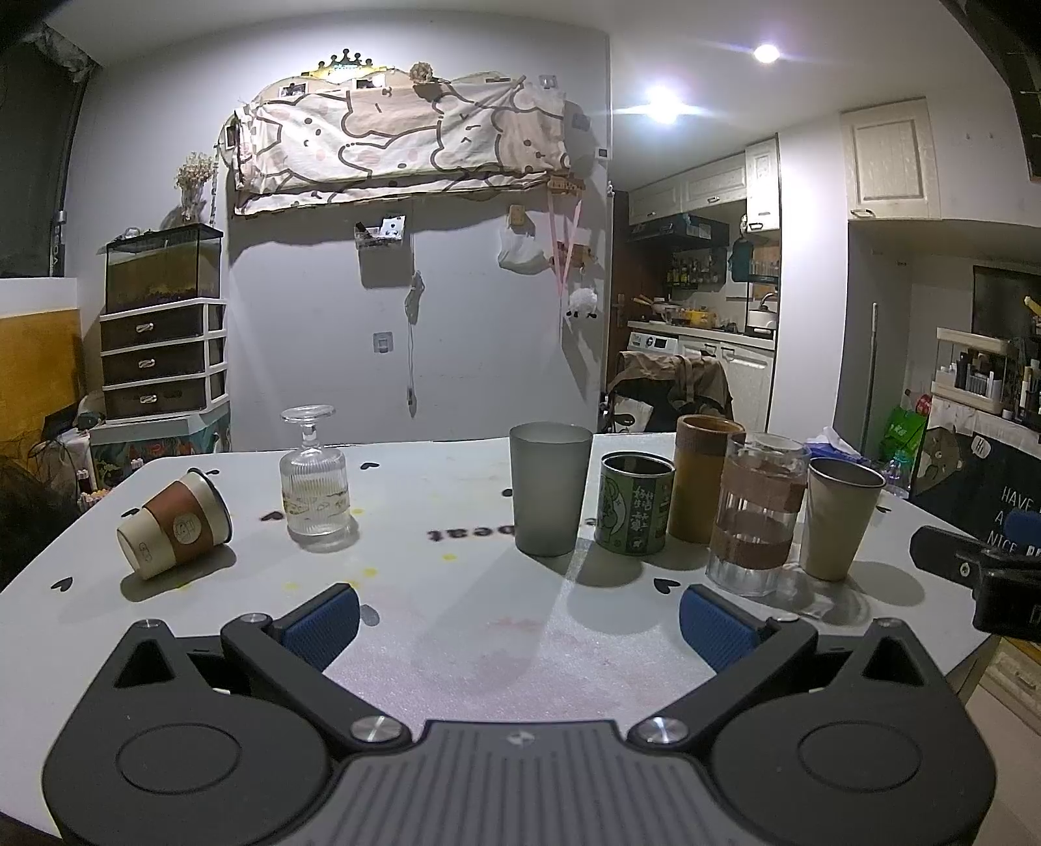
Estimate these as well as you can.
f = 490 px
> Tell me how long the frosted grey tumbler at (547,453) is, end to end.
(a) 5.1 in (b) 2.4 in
a
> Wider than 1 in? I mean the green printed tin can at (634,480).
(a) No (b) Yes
b
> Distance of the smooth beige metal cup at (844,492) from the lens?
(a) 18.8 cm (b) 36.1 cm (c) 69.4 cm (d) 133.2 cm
b
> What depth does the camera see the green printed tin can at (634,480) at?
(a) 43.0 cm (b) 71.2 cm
a
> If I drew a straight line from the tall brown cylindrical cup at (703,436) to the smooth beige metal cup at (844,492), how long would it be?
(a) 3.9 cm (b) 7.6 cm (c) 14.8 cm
c
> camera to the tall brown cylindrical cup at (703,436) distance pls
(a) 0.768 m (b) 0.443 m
b
